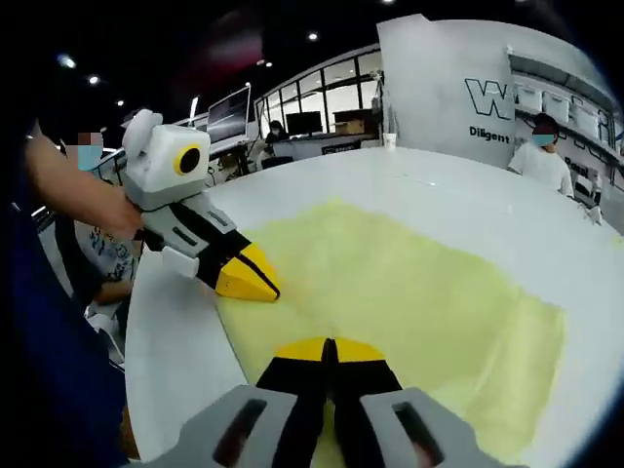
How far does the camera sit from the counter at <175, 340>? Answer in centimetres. Somewhere near 13.0cm.
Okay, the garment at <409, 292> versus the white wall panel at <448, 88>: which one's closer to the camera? That's the garment.
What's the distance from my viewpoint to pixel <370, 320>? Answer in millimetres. Close to 141mm.
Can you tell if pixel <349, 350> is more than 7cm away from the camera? yes
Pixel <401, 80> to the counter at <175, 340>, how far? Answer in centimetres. I'd say 303.2cm.
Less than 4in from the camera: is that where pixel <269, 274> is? no
